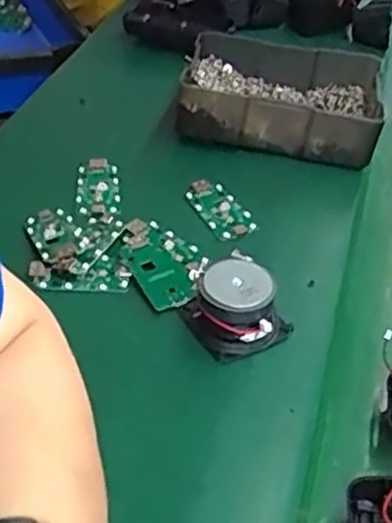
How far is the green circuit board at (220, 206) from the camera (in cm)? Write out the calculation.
Edges: (195, 180), (242, 237)
True size ≈ 5.3 cm
Size in pixels = √((242 - 195)² + (237 - 180)²) = 74 px
Focal length ≈ 710 px
Distance from the camera = focal length · true size / size in pixels = 710 · 5.3 / 74 = 50.9 cm
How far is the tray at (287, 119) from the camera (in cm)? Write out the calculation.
Edges: (178, 85), (383, 115)
True size ≈ 17.7 cm
Size in pixels = √((383 - 178)² + (115 - 85)²) = 207 px
Distance from the camera = focal length · true size / size in pixels = 710 · 17.7 / 207 = 60.7 cm
